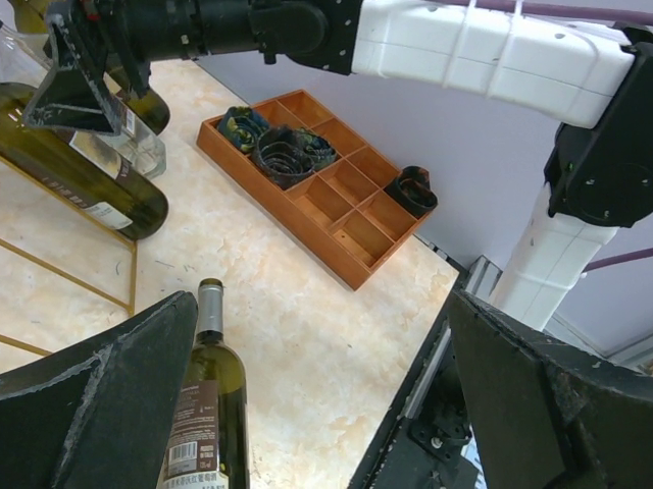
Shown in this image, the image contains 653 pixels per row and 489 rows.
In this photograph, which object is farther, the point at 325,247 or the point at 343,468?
the point at 325,247

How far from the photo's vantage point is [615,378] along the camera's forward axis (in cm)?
7.8

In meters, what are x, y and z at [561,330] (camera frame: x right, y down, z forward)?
(0.427, 0.156, 0.801)

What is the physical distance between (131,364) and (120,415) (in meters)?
0.01

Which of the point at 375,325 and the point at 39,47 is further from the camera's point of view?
the point at 375,325

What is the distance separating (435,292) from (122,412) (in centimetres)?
67.3

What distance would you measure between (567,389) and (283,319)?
1.674 feet

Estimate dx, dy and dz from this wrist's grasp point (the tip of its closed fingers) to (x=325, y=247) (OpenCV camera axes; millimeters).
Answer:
(1, -16, 501)

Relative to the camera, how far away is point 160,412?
0.12 meters

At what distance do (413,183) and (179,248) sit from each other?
41.2 cm

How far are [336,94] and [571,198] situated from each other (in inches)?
22.62

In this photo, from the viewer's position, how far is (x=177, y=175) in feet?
2.13

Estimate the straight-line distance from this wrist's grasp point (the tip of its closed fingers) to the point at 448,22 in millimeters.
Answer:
242

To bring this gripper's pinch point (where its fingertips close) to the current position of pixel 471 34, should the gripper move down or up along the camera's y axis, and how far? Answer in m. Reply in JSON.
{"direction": "up", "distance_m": 0.163}

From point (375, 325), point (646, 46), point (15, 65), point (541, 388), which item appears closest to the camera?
point (541, 388)

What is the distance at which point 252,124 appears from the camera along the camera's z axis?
701mm

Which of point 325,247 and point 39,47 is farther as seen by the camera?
point 325,247

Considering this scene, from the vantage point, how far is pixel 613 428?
66 mm

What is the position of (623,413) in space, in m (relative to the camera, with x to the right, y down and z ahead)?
(0.043, 0.024, 0.064)

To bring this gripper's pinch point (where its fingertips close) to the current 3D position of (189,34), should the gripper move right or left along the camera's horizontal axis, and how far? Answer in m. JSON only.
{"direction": "left", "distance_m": 0.104}

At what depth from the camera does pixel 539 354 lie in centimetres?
9.2

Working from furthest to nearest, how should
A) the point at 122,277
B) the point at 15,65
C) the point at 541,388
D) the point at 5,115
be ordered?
the point at 122,277
the point at 15,65
the point at 5,115
the point at 541,388

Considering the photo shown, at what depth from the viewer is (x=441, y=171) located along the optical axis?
79.4 cm

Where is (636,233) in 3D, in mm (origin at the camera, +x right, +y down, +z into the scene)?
(480, -17, 683)

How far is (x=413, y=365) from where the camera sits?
0.62 metres

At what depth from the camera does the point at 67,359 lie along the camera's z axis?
0.292 ft

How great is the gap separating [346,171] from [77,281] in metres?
0.45
